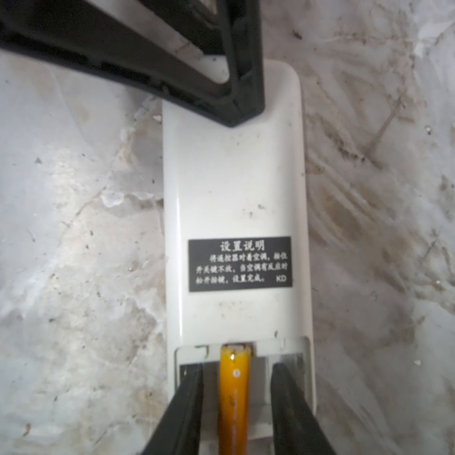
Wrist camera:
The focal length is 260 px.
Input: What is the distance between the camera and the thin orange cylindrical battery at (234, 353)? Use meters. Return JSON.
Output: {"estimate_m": 0.088}
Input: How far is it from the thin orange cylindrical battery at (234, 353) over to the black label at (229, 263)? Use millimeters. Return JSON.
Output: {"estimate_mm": 28}
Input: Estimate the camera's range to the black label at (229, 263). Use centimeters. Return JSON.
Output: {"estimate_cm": 9.1}
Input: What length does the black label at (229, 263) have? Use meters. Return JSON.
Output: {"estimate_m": 0.036}
